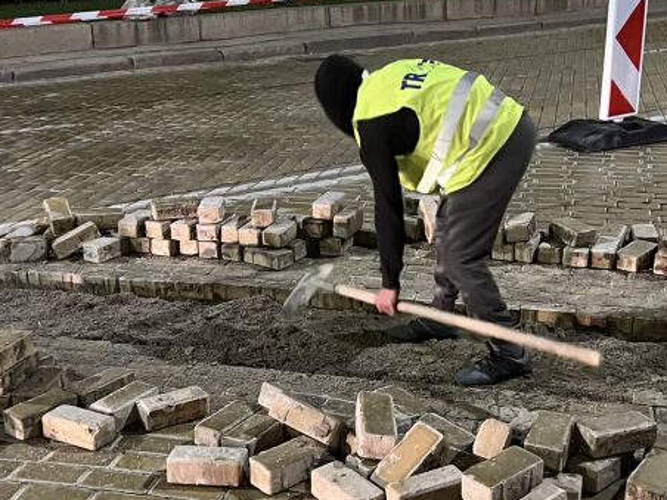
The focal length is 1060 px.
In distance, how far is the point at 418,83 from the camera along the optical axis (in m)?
4.08

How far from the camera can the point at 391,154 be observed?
407 cm

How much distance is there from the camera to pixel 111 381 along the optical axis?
4509mm

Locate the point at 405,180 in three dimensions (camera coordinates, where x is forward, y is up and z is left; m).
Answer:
(4.51, 0.30, -0.31)

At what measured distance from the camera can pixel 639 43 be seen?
8.38 metres

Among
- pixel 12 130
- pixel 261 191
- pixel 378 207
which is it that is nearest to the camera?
pixel 378 207

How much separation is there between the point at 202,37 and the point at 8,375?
1118 centimetres

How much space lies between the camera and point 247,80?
1271 centimetres

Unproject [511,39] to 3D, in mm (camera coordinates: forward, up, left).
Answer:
(15407, 3083, -2600)

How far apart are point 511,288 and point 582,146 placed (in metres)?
3.17

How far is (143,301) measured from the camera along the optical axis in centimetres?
581

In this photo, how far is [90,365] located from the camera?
196 inches

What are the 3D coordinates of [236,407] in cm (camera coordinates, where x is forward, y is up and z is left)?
(423, -63, 38)

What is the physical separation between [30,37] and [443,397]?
11.0 meters

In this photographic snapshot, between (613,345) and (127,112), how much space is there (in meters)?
7.06

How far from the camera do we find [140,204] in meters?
7.47

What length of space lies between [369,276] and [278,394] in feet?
6.08

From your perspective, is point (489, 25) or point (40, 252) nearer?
point (40, 252)

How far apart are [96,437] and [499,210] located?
1.88 meters

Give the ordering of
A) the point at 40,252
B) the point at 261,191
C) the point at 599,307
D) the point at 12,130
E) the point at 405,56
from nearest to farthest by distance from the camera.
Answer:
1. the point at 599,307
2. the point at 40,252
3. the point at 261,191
4. the point at 12,130
5. the point at 405,56

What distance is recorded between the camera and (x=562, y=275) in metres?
5.80

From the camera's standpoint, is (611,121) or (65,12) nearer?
(611,121)

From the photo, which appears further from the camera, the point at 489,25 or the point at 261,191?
the point at 489,25
